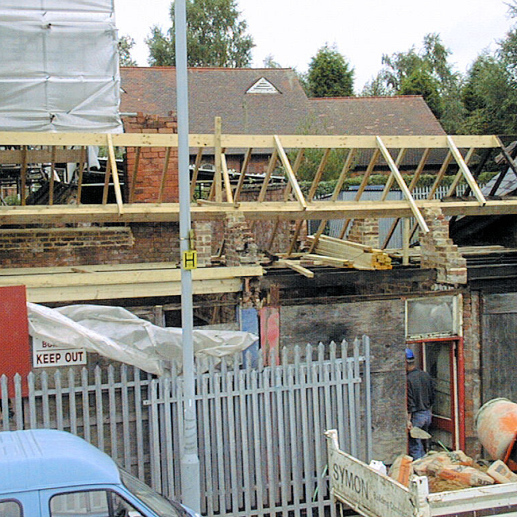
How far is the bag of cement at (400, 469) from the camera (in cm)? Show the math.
Edge pixels: (406, 454), (406, 487)
Actual span ≈ 32.9 cm
Span in the image = 487 - 454 = 33 px
Focal length ≈ 740 px
Distance from the camera = focal length * actual span / span in the image = 740 * 32.9 / 33 = 737.8 cm
